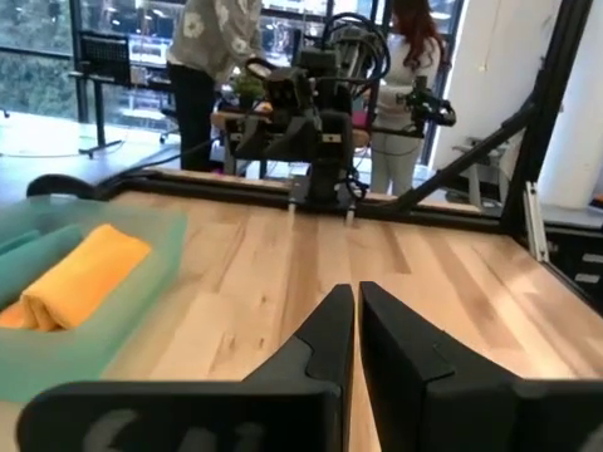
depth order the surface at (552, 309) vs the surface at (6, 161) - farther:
the surface at (6, 161)
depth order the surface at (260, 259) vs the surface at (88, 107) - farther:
the surface at (88, 107)
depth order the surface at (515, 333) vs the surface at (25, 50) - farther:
the surface at (25, 50)
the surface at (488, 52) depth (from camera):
349 cm
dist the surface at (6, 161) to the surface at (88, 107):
102 cm
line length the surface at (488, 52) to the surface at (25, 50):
420 cm
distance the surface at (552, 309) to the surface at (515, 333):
10 cm
